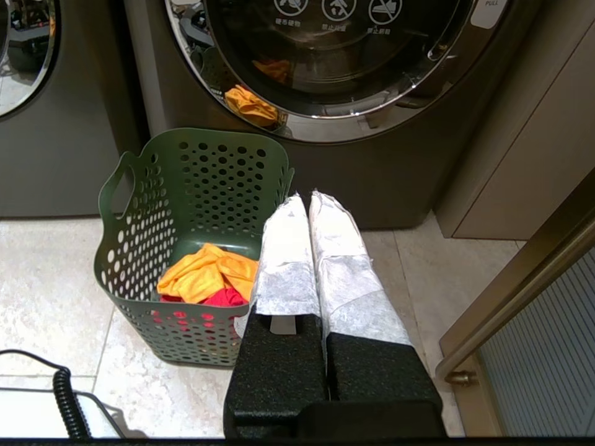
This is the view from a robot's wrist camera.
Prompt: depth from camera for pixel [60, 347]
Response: The depth is 0.792 m.

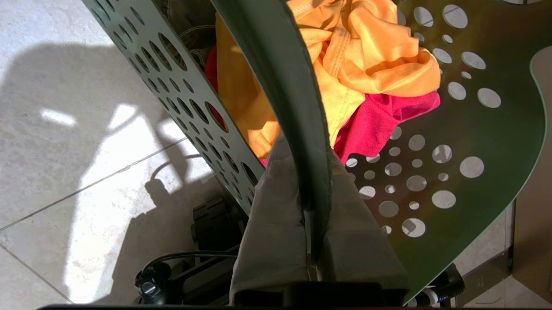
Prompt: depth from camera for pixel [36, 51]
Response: The depth is 0.405 m.

